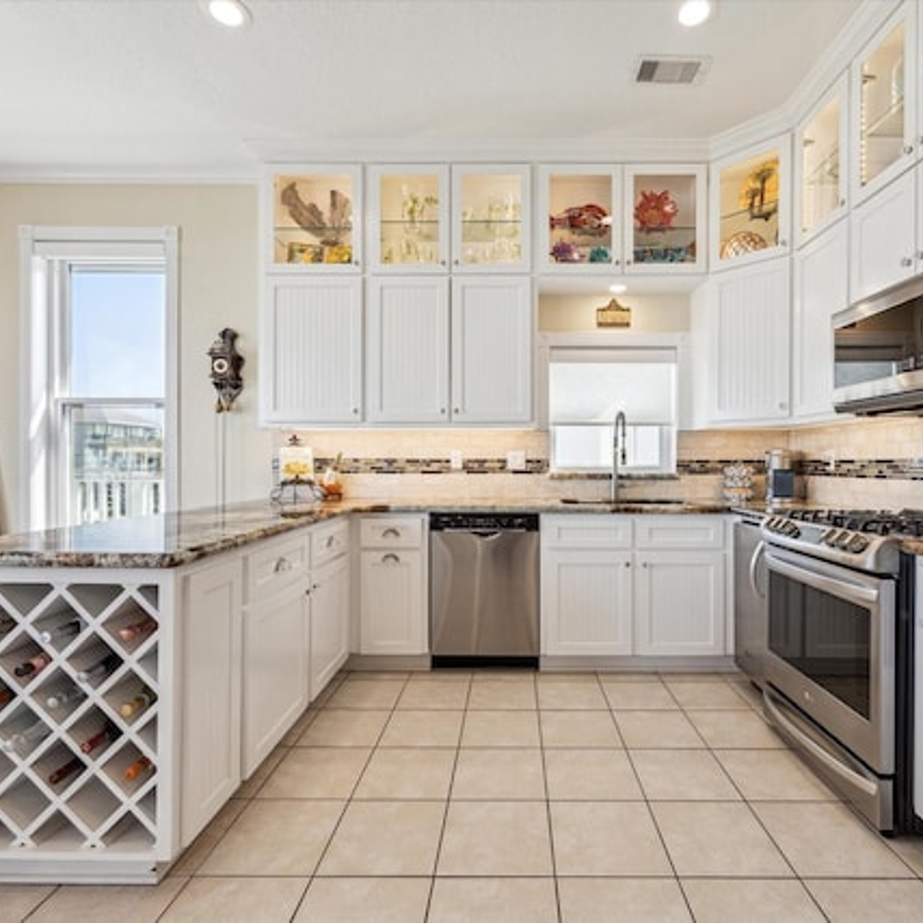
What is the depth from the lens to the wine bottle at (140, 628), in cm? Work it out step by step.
Edge pixels: (119, 639), (157, 622)
Physical span across the view ~ 11.1 cm
Span in the image = sqrt((157 - 119)**2 + (639 - 622)**2) = 42 px
Focal length ~ 630 px
Distance = focal length * physical span / span in the image = 630 * 11.1 / 42 = 166.5 cm
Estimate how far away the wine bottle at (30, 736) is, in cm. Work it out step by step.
Edge pixels: (7, 750), (47, 726)
Physical span across the view ~ 12.4 cm
Span in the image = sqrt((47 - 7)**2 + (750 - 726)**2) = 47 px
Distance = focal length * physical span / span in the image = 630 * 12.4 / 47 = 166.2 cm
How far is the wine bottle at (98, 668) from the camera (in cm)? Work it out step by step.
Edge pixels: (83, 683), (120, 657)
Physical span across the view ~ 12.2 cm
Span in the image = sqrt((120 - 83)**2 + (683 - 657)**2) = 45 px
Distance = focal length * physical span / span in the image = 630 * 12.2 / 45 = 170.8 cm
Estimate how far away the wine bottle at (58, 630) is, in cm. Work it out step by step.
Edge pixels: (40, 640), (81, 621)
Physical span across the view ~ 12.0 cm
Span in the image = sqrt((81 - 40)**2 + (640 - 621)**2) = 45 px
Distance = focal length * physical span / span in the image = 630 * 12.0 / 45 = 168.0 cm
